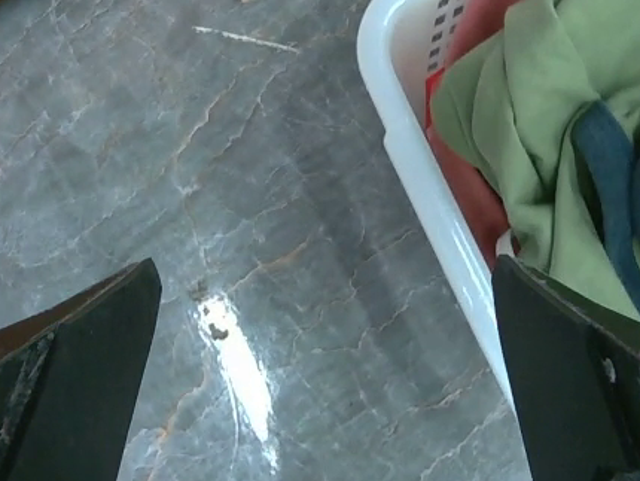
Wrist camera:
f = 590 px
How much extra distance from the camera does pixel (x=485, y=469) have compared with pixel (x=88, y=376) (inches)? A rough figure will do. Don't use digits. Nine inches
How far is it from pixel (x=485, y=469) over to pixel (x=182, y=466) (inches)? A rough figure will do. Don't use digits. Seven inches
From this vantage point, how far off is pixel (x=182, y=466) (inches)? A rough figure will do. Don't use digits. Thirteen inches
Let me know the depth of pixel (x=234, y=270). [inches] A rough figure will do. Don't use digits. Fourteen inches
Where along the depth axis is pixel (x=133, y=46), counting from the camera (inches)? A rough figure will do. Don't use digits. Fourteen inches
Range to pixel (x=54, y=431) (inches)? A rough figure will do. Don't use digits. Four inches
